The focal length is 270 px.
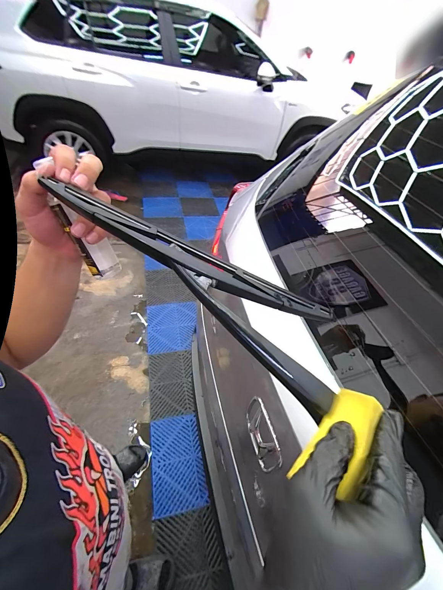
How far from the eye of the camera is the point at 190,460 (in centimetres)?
131.2

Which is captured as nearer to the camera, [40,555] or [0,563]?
[0,563]

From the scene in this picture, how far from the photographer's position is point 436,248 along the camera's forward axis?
965 mm

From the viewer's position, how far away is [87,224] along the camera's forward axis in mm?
285

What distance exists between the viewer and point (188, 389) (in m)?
1.564

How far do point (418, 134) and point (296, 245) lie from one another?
2.051 ft

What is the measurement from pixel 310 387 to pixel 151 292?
6.599 ft

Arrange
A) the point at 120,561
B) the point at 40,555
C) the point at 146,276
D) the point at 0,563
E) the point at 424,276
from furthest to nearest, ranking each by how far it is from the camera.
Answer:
1. the point at 146,276
2. the point at 424,276
3. the point at 120,561
4. the point at 40,555
5. the point at 0,563

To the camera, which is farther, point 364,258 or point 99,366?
point 99,366

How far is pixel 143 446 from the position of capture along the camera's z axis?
4.463 ft

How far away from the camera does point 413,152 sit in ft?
2.518

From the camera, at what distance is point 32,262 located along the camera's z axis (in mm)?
348

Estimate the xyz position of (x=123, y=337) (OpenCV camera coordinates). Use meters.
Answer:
(-0.662, 0.286, 1.823)

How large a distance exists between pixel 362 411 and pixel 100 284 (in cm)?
225.3

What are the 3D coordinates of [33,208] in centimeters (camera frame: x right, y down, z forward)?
(-19.1, -8.7, 27.5)

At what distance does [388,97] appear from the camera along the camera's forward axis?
561 millimetres

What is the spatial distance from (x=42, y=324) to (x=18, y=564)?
0.910 ft

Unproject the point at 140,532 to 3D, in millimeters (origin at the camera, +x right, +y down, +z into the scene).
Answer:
(-344, 1008, 1149)

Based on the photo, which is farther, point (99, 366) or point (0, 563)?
point (99, 366)

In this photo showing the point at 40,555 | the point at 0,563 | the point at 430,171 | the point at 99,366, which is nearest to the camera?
the point at 0,563

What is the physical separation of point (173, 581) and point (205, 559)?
0.133 m

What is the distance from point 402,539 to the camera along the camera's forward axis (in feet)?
0.495

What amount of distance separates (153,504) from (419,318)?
1400mm
